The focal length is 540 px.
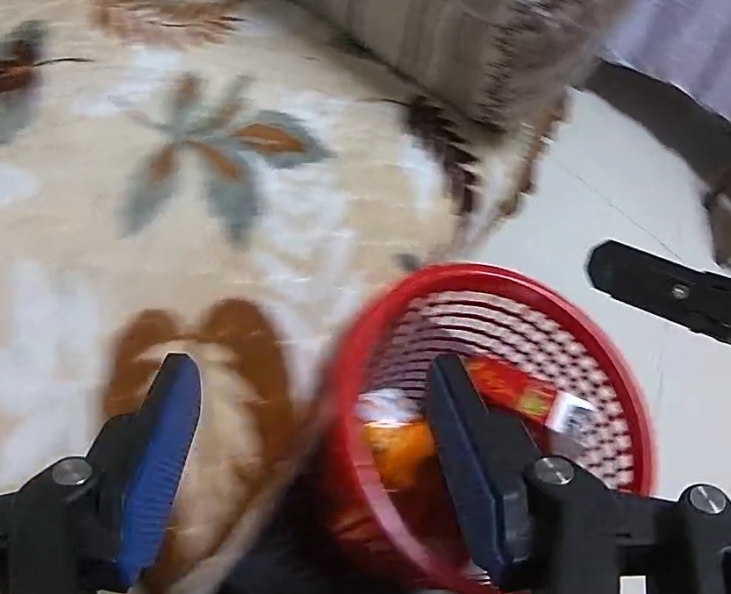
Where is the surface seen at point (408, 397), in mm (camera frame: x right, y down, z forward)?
(28, 64, 341)

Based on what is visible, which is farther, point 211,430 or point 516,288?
point 516,288

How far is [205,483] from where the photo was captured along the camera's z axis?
228 mm

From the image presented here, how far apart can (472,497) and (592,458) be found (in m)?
0.288

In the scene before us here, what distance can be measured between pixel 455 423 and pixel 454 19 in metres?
0.362

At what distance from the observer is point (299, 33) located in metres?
0.458

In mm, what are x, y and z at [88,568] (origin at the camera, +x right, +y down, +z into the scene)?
(-38, 41, 63)

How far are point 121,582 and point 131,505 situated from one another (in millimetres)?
14

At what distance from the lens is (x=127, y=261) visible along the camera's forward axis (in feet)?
0.848

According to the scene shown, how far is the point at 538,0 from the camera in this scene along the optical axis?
332 millimetres

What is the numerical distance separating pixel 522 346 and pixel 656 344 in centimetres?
86.3

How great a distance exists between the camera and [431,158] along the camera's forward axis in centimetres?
40.9

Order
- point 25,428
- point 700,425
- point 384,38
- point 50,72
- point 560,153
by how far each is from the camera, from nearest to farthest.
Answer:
1. point 25,428
2. point 50,72
3. point 384,38
4. point 700,425
5. point 560,153

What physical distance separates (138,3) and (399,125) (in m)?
0.272

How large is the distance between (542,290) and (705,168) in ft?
6.081

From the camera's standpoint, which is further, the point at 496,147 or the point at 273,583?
the point at 496,147

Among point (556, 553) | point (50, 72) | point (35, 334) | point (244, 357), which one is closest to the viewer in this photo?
point (556, 553)

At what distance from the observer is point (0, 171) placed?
10.21 inches

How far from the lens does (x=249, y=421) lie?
0.821ft

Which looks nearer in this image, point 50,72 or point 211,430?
point 211,430

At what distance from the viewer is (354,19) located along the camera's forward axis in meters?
0.444

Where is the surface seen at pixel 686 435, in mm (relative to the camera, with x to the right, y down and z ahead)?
(650, 298, 929)

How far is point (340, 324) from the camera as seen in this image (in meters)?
0.300
